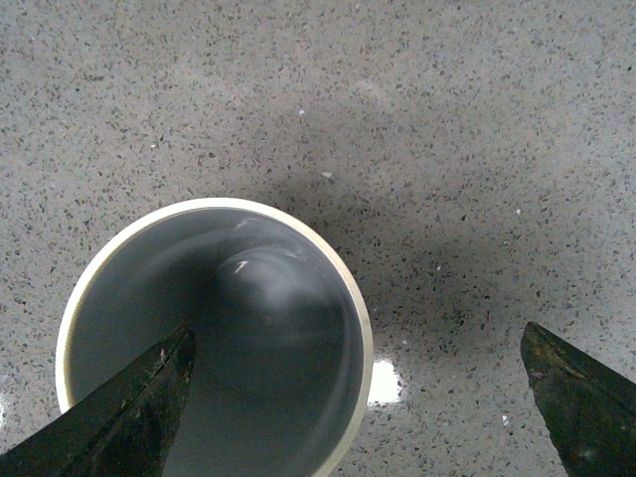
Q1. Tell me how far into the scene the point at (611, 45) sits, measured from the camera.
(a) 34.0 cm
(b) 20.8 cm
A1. (b)

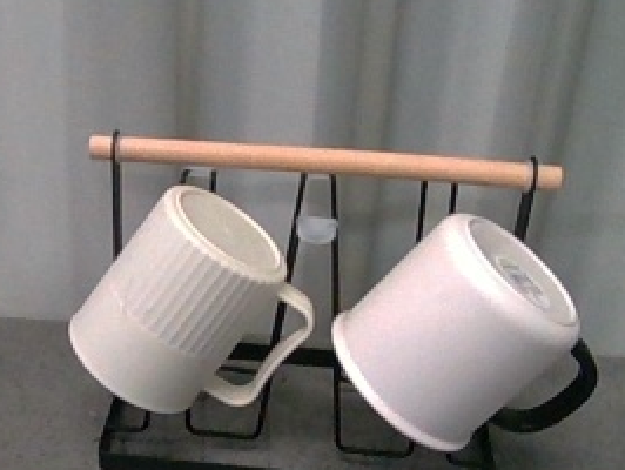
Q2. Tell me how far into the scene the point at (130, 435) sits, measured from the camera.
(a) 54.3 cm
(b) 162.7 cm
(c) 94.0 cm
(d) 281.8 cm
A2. (a)

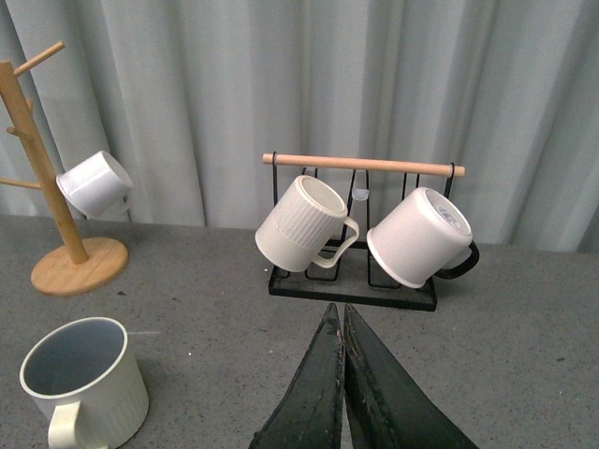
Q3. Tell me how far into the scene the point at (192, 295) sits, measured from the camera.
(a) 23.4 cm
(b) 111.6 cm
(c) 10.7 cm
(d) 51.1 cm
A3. (d)

